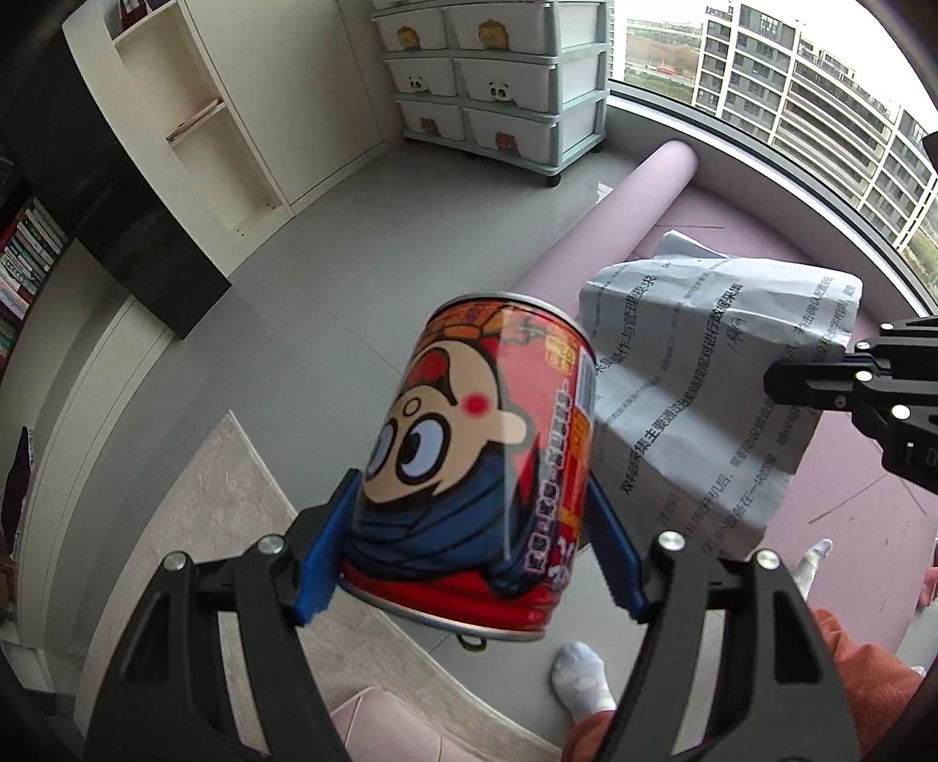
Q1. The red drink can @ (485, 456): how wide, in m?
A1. 0.057 meters

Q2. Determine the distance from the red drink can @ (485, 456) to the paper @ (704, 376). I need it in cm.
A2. 12.8 centimeters

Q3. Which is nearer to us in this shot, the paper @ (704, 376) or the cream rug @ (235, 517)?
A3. The paper

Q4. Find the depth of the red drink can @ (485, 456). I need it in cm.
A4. 7.8 centimeters

